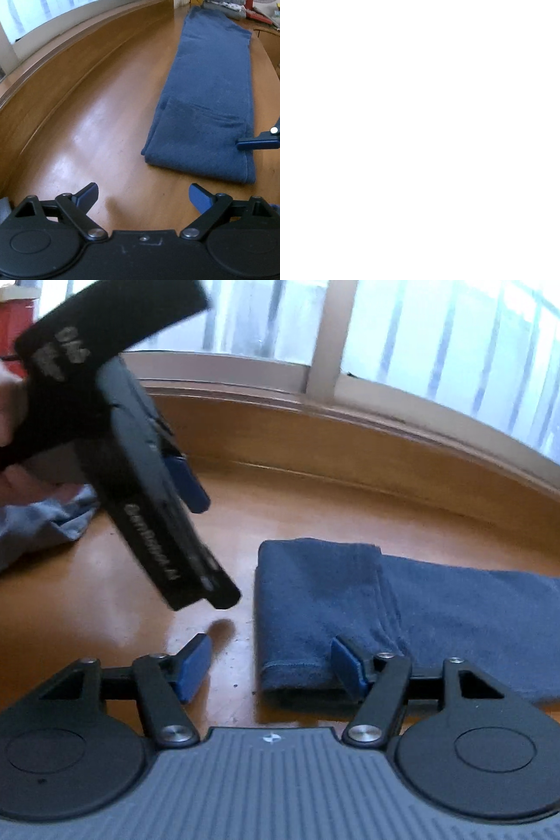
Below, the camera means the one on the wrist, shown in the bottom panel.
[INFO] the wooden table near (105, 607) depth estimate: 20.1 cm
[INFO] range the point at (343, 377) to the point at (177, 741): 52.2 cm
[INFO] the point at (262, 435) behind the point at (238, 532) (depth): 10.7 cm
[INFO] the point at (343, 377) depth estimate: 43.8 cm
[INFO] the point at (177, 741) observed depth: 5.4 cm
